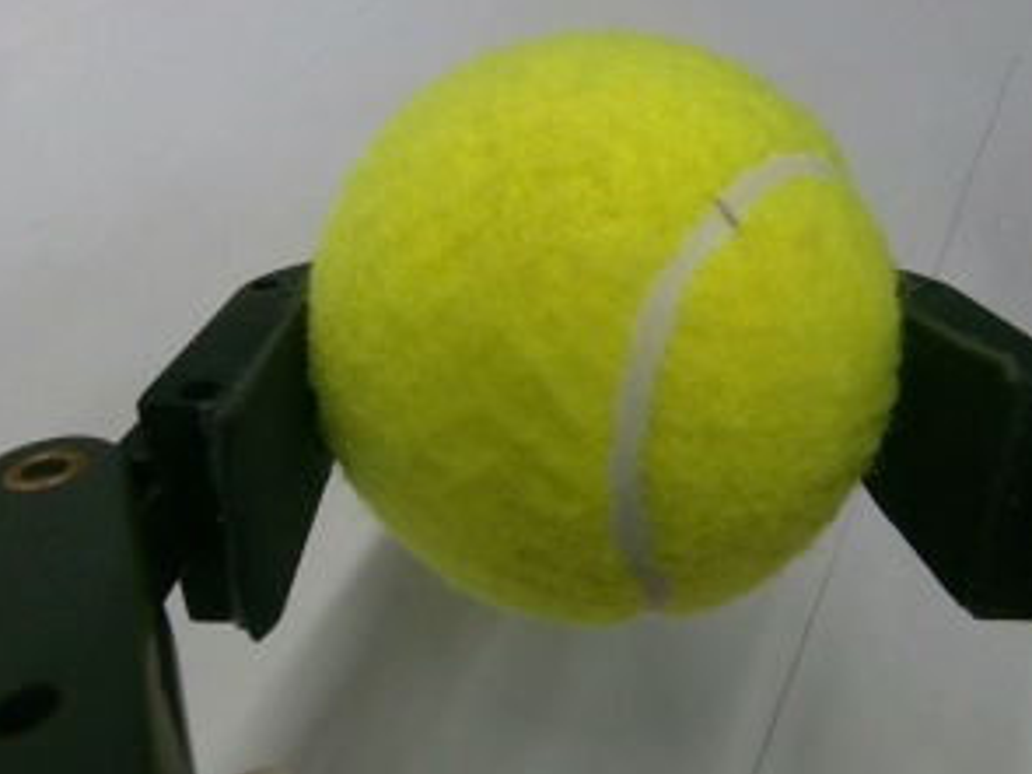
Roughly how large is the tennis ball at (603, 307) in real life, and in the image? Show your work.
Real size ≈ 6.3 cm
Opposite edges: (603, 33), (603, 621)
Apparent size = 621 - 33 = 588 px
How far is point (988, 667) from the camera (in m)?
0.14
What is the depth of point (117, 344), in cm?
14.8
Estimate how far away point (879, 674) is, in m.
0.14
